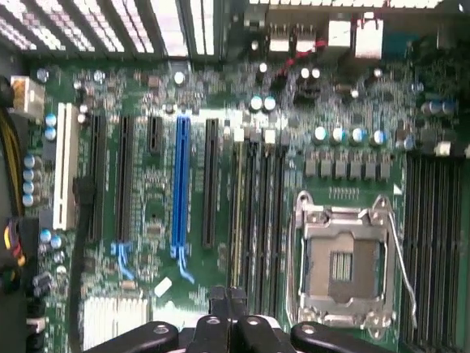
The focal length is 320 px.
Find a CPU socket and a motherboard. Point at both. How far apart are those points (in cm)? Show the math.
CPU socket: at (348, 247), depth ≈ 22.6 cm
Motherboard: at (240, 174), depth ≈ 22.8 cm
Gap in the image plane ≈ 9.3 cm
Depth gap = 22.8 − 22.6 = 0.2 cm
Total distance = √(gap in the image plane² + depth gap²) = √(9.3² + 0.2²) = 9.3 cm
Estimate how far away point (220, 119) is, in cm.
23.1
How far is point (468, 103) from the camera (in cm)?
22.8
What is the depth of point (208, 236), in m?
0.228
